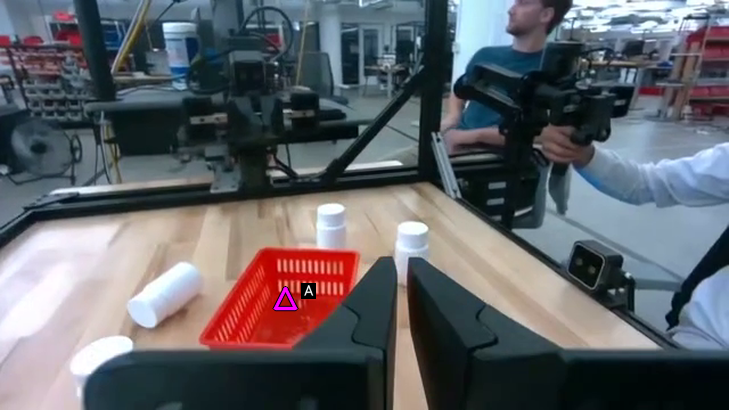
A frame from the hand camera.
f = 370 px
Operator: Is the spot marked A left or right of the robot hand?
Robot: Left.
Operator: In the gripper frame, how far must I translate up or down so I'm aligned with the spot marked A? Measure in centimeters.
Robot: 18.0 centimetres down.
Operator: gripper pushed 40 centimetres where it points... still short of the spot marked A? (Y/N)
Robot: N.
